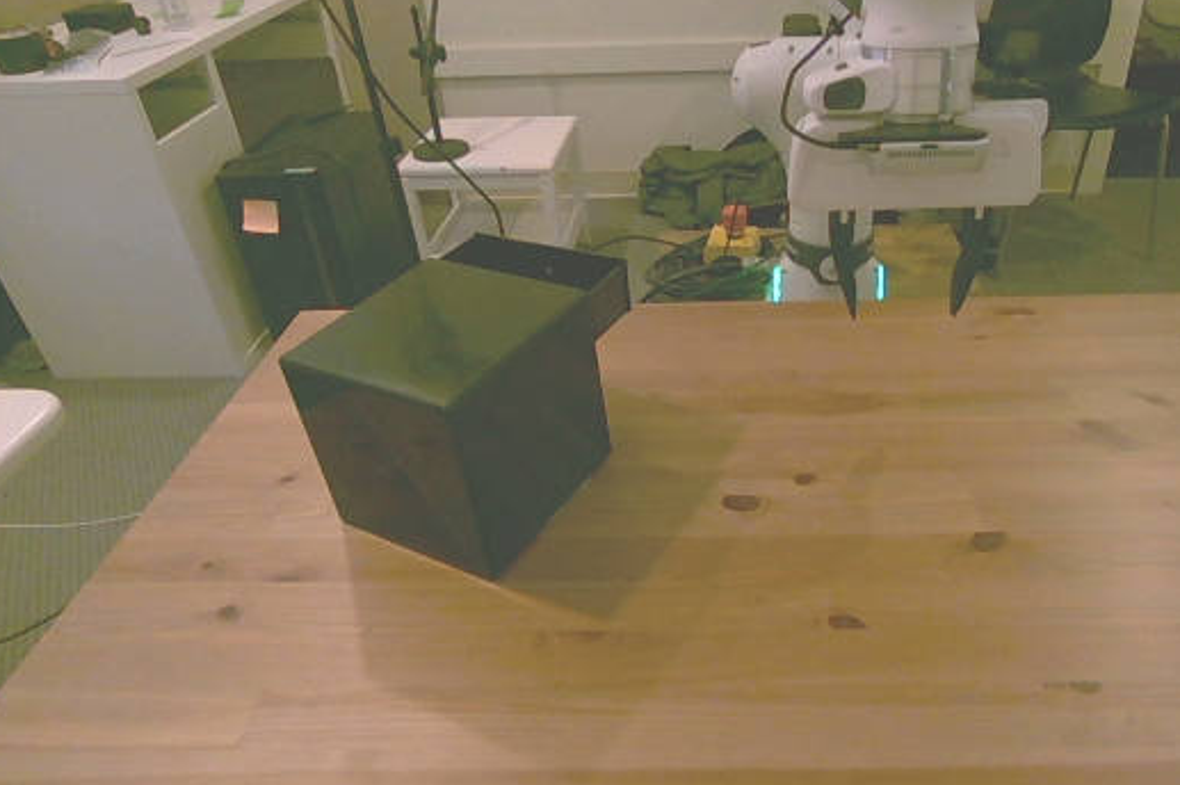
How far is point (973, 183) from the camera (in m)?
0.695
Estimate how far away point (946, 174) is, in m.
0.693
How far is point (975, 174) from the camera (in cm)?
69.2
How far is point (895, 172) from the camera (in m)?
0.695
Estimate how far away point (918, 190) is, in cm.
70.0
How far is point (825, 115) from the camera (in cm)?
66.5
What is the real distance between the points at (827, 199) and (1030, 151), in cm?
15.6
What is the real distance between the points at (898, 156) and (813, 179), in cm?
6.7
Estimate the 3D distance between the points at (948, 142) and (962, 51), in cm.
7.2
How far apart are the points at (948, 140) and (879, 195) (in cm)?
6.5
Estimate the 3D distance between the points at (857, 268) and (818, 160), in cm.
9.8
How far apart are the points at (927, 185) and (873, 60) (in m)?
0.107
